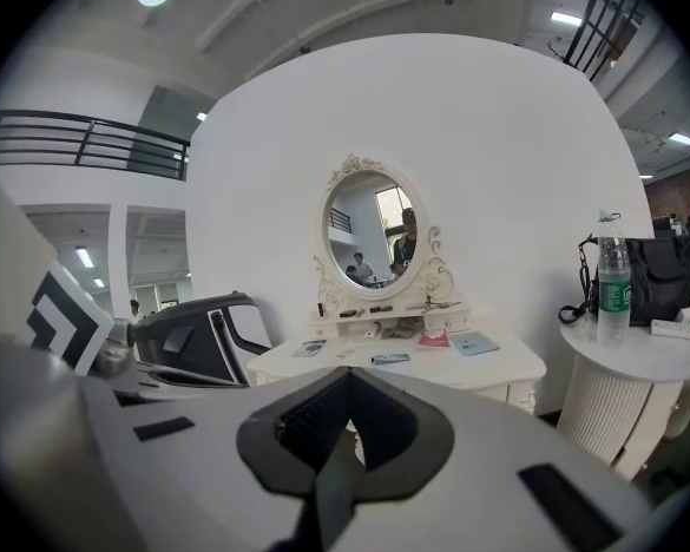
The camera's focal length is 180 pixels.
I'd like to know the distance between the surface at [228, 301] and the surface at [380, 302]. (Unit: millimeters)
760 millimeters
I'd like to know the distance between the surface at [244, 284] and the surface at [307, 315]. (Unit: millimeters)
621 millimeters
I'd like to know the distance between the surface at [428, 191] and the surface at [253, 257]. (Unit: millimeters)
1148 millimeters
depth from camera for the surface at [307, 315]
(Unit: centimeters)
99.7 centimeters
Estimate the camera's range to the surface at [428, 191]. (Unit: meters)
0.686 meters
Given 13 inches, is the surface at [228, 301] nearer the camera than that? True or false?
False
